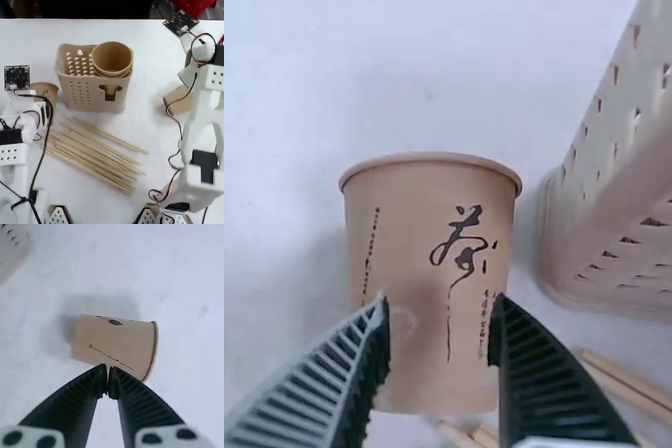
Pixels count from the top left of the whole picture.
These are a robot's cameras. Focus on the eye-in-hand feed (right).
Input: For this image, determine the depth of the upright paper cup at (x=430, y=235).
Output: Approx. 0.142 metres.
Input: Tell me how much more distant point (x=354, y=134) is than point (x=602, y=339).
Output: Approx. 0.034 metres.
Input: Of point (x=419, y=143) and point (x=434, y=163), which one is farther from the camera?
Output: Point (x=419, y=143).
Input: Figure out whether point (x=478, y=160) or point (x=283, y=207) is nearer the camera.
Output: Point (x=478, y=160).
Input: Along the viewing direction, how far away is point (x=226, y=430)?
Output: Approx. 0.081 metres.
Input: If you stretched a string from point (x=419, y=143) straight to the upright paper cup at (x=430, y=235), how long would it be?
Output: Approx. 0.111 metres.
